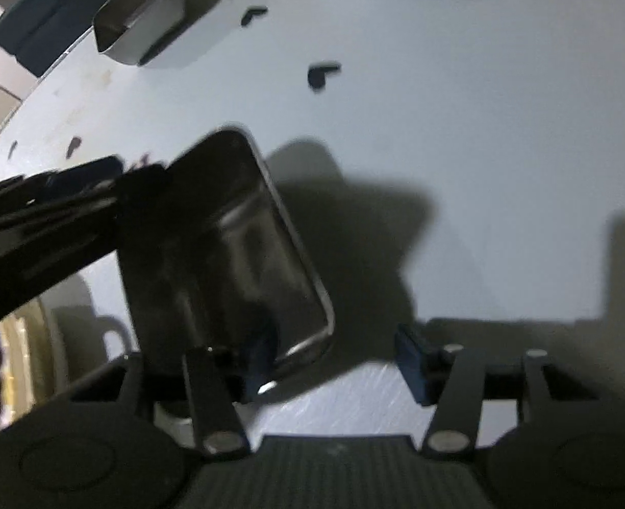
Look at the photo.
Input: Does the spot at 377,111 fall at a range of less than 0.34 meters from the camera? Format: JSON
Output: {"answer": true}
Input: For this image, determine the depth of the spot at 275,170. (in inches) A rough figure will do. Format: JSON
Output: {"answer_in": 9}
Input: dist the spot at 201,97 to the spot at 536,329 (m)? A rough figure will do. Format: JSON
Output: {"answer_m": 0.29}
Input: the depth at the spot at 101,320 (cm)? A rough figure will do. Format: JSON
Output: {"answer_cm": 27}
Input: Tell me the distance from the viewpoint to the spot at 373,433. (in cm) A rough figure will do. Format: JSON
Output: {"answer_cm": 18}
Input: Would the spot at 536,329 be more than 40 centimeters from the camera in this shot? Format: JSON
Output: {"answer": false}
